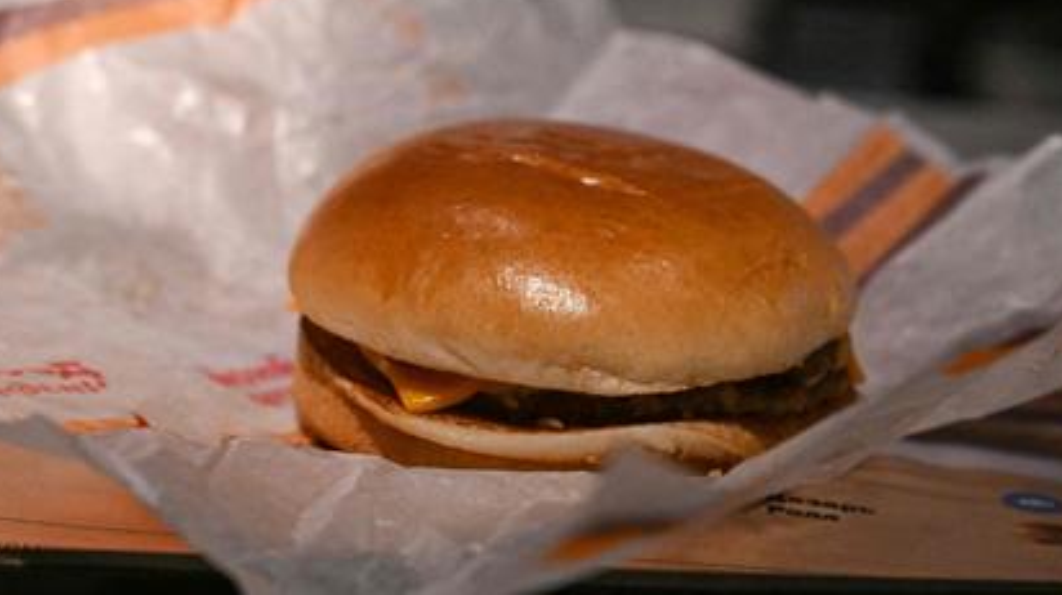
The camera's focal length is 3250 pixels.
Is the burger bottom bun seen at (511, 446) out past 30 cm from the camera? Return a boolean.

true

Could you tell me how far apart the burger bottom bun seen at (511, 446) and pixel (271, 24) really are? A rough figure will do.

20 cm

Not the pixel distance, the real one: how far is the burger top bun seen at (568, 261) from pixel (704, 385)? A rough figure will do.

3 cm

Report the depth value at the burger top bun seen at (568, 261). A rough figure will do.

57 cm

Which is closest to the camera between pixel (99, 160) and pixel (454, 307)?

pixel (454, 307)

